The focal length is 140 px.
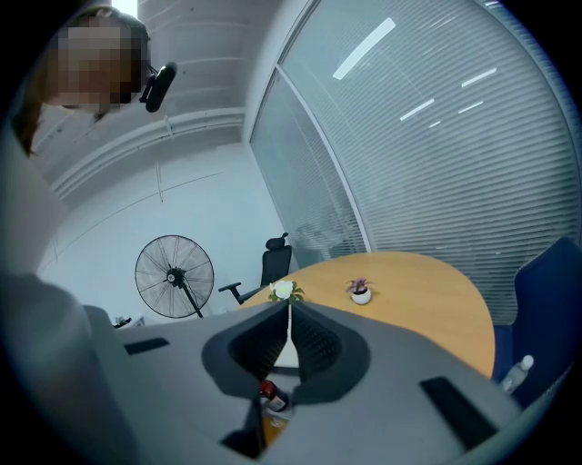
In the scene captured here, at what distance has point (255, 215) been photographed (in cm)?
174.7

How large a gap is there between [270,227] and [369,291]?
1.523 meters

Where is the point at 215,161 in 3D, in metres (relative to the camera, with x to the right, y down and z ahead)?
(-1.098, -1.037, 1.669)

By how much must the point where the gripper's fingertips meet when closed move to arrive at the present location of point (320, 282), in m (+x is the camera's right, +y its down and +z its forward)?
(0.148, 0.199, 0.566)

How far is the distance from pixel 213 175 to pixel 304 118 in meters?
1.433

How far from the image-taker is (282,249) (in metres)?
1.389

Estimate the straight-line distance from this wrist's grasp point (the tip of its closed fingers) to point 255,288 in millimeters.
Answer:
1740

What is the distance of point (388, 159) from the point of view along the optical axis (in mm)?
515

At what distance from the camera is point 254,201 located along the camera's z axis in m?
1.765

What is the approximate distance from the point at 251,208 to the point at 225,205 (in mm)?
345

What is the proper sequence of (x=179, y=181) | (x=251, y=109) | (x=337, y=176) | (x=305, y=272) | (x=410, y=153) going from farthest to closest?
(x=179, y=181) > (x=251, y=109) > (x=305, y=272) > (x=337, y=176) > (x=410, y=153)

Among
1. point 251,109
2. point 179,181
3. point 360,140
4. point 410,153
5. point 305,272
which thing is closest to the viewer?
point 410,153

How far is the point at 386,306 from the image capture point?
33.9cm

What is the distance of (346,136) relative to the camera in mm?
640

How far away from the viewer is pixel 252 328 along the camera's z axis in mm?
67

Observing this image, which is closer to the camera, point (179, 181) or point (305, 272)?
point (305, 272)

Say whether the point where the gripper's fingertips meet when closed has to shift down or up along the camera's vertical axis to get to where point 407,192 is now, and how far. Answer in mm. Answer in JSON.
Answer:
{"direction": "up", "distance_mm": 239}

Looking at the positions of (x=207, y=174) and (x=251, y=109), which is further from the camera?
(x=207, y=174)

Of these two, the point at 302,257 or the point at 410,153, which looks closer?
the point at 410,153

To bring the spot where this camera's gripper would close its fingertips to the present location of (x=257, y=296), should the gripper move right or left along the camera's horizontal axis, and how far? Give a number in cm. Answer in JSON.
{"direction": "left", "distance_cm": 20.4}

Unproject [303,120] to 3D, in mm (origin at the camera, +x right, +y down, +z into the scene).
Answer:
(73, -819, 819)

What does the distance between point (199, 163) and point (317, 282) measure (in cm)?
210.9

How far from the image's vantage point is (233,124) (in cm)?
156.9

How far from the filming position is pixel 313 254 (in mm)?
1402

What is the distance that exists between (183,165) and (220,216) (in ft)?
3.194

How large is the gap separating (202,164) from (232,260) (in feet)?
4.589

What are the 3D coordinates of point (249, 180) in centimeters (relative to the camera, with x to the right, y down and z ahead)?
(-60.2, -74.4, 178.2)
